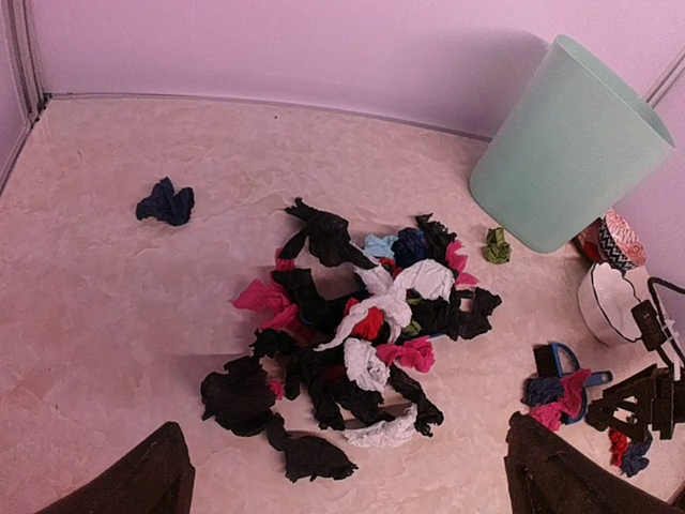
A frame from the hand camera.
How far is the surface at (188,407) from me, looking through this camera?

Approx. 27.4 cm.

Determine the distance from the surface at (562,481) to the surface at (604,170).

Approx. 43.5 cm.

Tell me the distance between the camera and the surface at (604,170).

Approx. 37.4 cm.

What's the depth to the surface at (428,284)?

Approx. 35.5 cm.

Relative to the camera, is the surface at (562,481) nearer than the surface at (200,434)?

Yes.

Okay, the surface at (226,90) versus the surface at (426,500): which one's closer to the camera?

The surface at (426,500).

